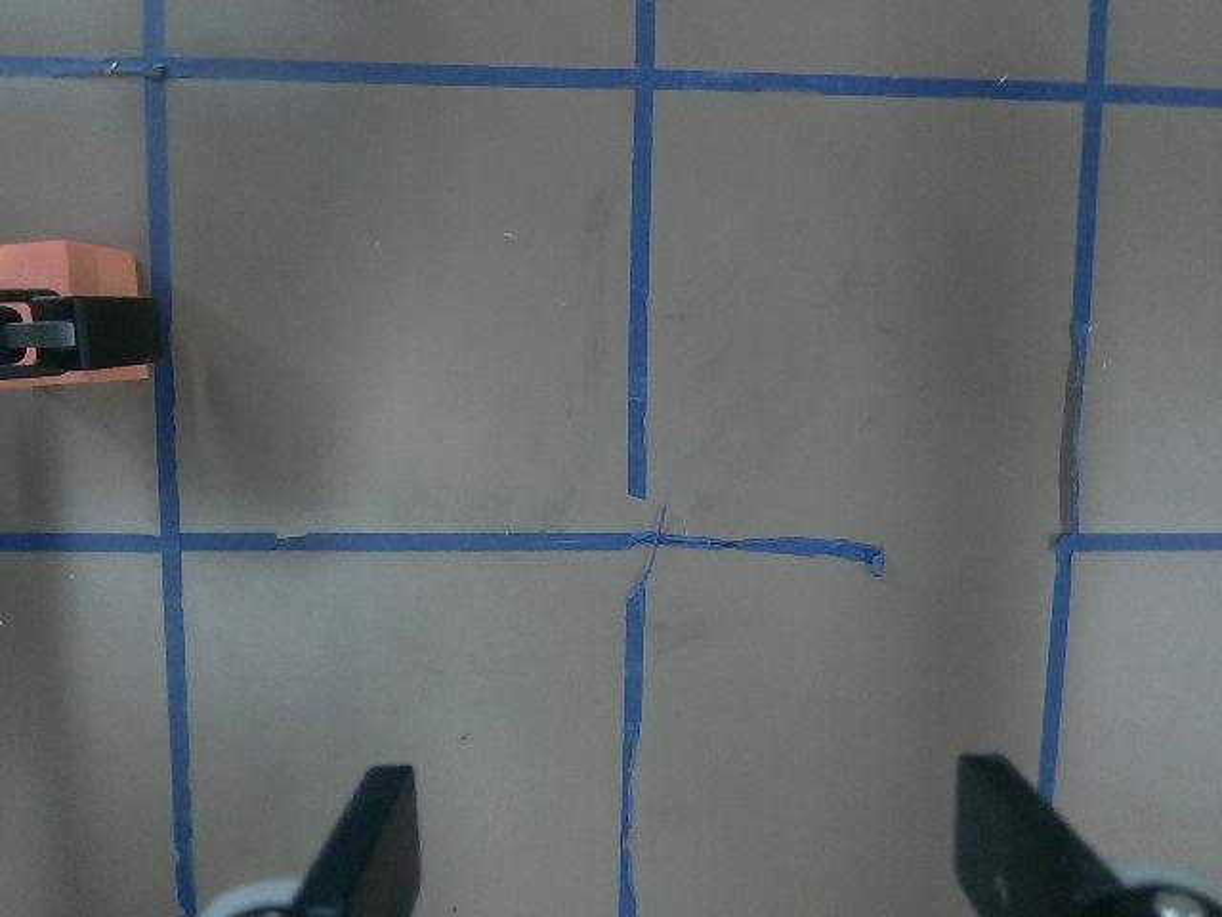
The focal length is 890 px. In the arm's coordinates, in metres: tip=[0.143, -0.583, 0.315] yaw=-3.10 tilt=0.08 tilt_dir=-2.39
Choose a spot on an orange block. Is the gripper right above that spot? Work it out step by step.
Orange block: pixel (73, 268)
Going straight down, the gripper lands at: (608, 539)
Offset right in the image: about -0.235 m
Offset up in the image: about 0.138 m
Image right, in the arm's axes = (cos(yaw), sin(yaw)) = (cos(-3.10), sin(-3.10)) = (-0.999, -0.042)
Image up, in the arm's axes = (-sin(yaw), cos(yaw)) = (0.042, -0.999)
Move = offset right * image right + offset up * image up = -0.235 * (-0.999, -0.042) + 0.138 * (0.042, -0.999) = (0.241, -0.128) m
Target = tip + move = (0.143, -0.583) + (0.241, -0.128) = (0.384, -0.711) m
Distance to move = sqrt(0.241^2 + (-0.128)^2) = 0.273 m
Lined up (within 0.02 m)? 0.273 >= 0.02, so no
